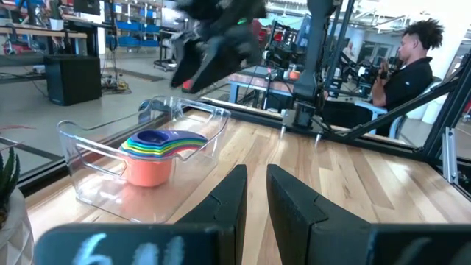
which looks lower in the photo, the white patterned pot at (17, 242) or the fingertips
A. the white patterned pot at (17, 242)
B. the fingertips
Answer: A
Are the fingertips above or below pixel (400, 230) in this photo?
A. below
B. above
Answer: B
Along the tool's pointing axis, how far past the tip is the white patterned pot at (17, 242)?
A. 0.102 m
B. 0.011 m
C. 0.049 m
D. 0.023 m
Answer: B
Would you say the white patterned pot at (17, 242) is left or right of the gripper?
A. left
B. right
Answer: A
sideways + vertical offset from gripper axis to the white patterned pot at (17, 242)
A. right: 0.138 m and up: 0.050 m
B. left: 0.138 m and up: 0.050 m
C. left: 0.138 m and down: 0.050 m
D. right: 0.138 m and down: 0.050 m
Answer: C
